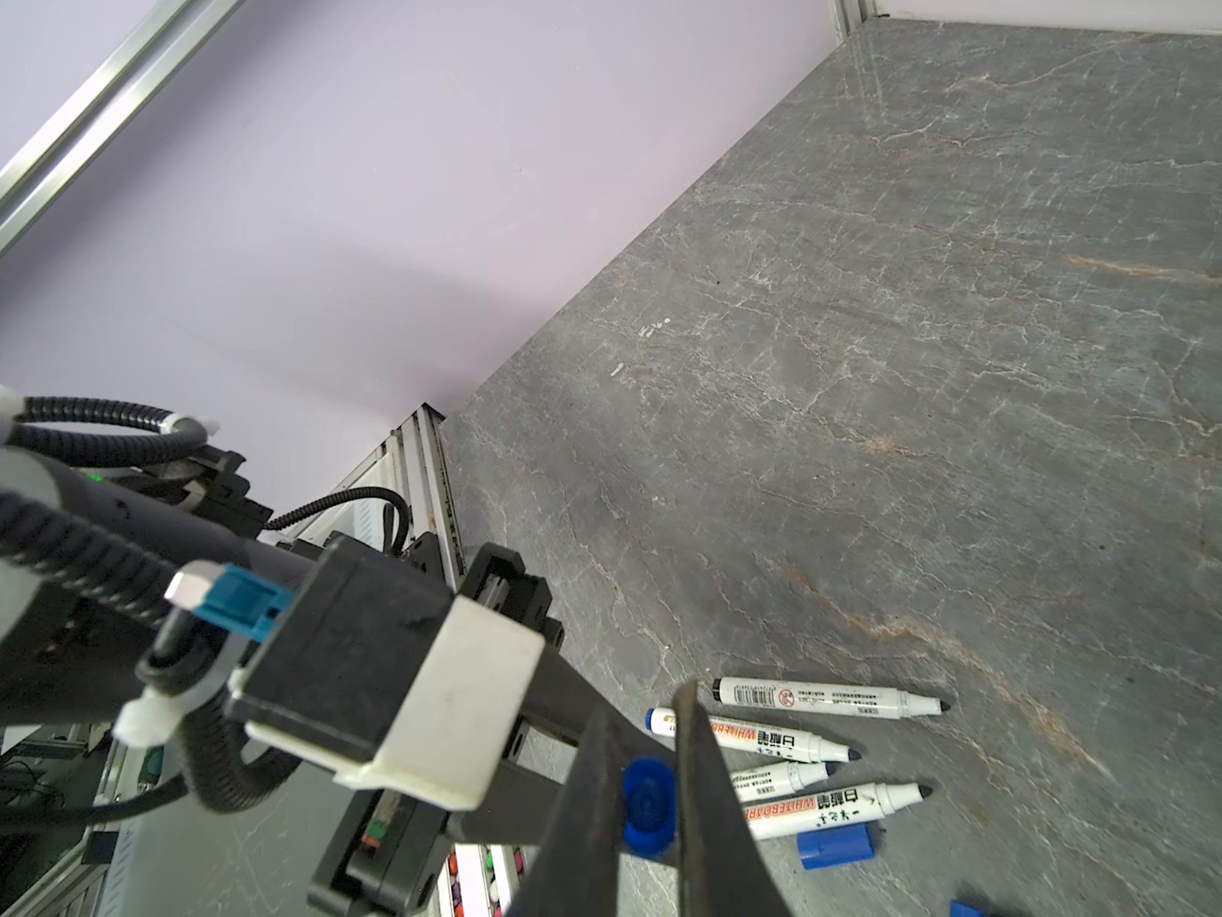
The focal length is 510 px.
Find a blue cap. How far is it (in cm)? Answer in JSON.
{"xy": [842, 845], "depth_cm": 24.5}
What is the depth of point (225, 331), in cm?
56.1
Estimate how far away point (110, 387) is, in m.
0.55
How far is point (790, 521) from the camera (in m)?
0.35
